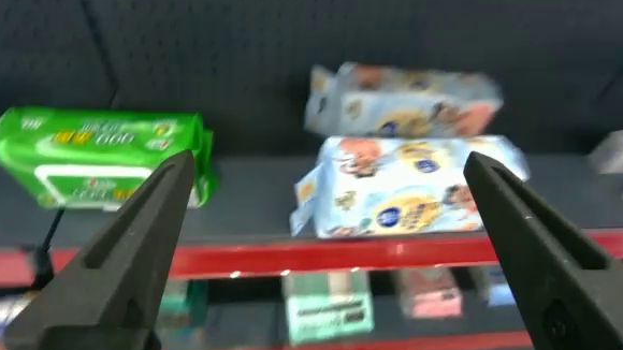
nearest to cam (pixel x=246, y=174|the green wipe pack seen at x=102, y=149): the green wipe pack seen at x=102, y=149
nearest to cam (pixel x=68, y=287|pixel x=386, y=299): pixel x=68, y=287
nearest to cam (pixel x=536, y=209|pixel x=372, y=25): pixel x=536, y=209
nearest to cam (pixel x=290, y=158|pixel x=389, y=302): pixel x=290, y=158
